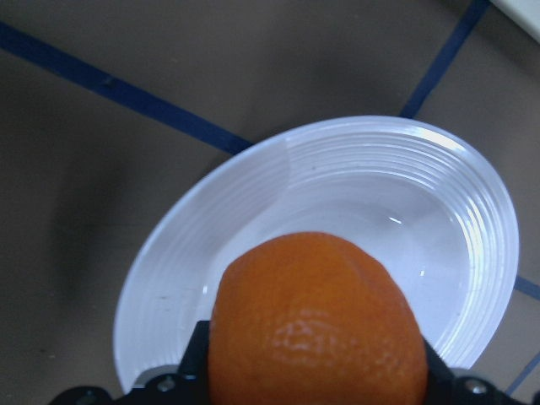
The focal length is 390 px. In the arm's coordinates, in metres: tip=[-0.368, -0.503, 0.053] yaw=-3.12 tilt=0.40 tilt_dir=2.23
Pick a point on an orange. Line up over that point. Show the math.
Orange: at (314, 325)
Where the gripper would land: (267, 263)
Offset right in the picture ≈ -0.010 m, ignoring height (the point only appears right of the landing spot because of the viewpoint)
Offset up in the picture ≈ 0.045 m, ignoring height (the point only appears below the landing spot because of the viewpoint)
Picture right, in the arm's axes = (cos(yaw), sin(yaw)) = (cos(-3.12), sin(-3.12)) = (-1.000, -0.022)
Picture up, in the arm's axes = (-sin(yaw), cos(yaw)) = (0.022, -1.000)
Move = offset right * picture right + offset up * picture up = -0.010 * (-1.000, -0.022) + 0.045 * (0.022, -1.000) = (0.011, -0.045) m
New position = tip + move = (-0.368, -0.503) + (0.011, -0.045) = (-0.357, -0.548) m
Length of the move = sqrt(0.011^2 + (-0.045)^2) = 0.046 m
Lined up before the move (within 0.02 m)? 0.046 >= 0.02, so no
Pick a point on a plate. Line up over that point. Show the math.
Plate: at (392, 185)
Where the gripper would land: (267, 263)
Offset right in the picture ≈ 0.063 m
Offset up in the picture ≈ 0.046 m
Picture right, in the arm's axes = (cos(yaw), sin(yaw)) = (cos(-3.12), sin(-3.12)) = (-1.000, -0.022)
Picture up, in the arm's axes = (-sin(yaw), cos(yaw)) = (0.022, -1.000)
Move = offset right * picture right + offset up * picture up = 0.063 * (-1.000, -0.022) + 0.046 * (0.022, -1.000) = (-0.062, -0.047) m
New position = tip + move = (-0.368, -0.503) + (-0.062, -0.047) = (-0.430, -0.550) m
Length of the move = sqrt((-0.062)^2 + (-0.047)^2) = 0.078 m
Lined up before the move (within 0.02 m)? 0.078 >= 0.02, so no
